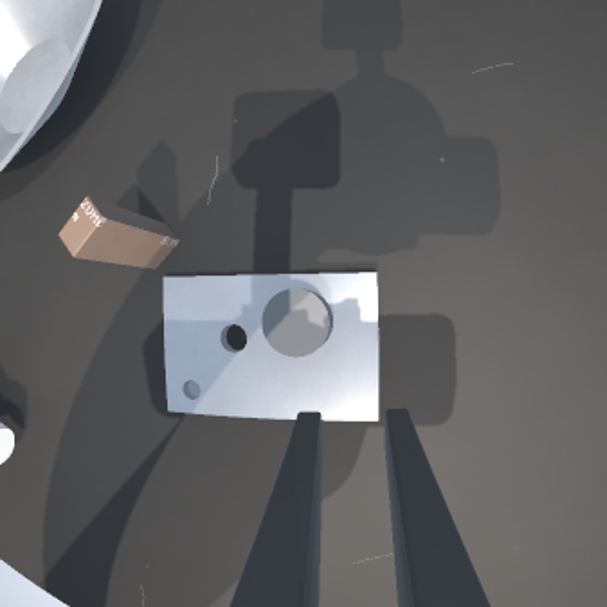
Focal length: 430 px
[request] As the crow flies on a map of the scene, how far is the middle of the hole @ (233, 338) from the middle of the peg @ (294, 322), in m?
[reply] 0.04
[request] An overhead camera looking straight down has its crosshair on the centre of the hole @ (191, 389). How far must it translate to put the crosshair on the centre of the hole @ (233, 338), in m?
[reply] 0.04
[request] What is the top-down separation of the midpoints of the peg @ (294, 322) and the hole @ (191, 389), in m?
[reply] 0.07
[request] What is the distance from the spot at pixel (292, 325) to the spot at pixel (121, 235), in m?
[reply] 0.09
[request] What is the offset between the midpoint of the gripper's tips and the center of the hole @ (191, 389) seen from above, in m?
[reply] 0.10
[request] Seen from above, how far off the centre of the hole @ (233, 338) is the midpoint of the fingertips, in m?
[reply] 0.07
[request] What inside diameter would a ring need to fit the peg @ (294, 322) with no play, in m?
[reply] 0.03
